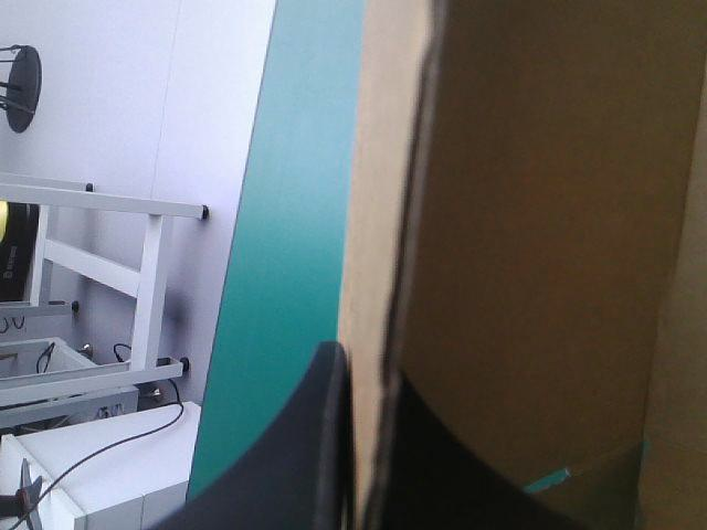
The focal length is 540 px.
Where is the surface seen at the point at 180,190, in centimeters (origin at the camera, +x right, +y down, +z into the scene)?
(-70.4, -19.8, 228.5)

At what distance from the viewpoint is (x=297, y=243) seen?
0.42 meters

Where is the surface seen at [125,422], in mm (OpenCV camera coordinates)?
(-781, 645, 1922)

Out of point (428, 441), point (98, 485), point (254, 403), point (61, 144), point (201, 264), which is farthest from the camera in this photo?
point (61, 144)

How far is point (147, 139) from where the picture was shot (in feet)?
8.12

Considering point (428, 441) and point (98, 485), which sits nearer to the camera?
point (428, 441)

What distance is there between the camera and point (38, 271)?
3.08 meters

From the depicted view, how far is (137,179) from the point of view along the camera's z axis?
8.225 feet

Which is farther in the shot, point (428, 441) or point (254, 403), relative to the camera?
point (254, 403)

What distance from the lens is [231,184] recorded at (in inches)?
81.57

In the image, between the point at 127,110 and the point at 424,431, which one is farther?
the point at 127,110

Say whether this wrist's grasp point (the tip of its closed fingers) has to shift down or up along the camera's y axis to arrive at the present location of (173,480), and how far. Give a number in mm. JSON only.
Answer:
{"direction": "down", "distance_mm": 678}

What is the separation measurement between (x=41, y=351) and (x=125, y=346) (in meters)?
0.75

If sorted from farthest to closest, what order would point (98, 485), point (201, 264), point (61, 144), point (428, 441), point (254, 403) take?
1. point (61, 144)
2. point (201, 264)
3. point (98, 485)
4. point (254, 403)
5. point (428, 441)

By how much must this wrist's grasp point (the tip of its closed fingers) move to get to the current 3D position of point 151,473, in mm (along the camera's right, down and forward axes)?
(-585, 666, 1511)

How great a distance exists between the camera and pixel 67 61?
306.2 cm

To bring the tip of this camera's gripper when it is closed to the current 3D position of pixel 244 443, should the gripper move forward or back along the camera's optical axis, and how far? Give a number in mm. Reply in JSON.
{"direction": "forward", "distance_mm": 329}

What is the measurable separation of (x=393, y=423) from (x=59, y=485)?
5.775 ft

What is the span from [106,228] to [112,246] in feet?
0.39

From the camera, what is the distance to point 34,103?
10.523ft

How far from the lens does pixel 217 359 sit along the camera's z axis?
1.544ft

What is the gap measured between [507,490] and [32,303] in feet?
11.58

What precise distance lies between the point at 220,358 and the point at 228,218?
5.431ft

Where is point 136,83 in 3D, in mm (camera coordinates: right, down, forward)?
(-991, -721, 2564)

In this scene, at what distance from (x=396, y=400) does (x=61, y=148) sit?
339.8 cm

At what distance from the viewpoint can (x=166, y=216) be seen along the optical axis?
82.74 inches

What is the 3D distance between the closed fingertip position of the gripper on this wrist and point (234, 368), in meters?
0.36
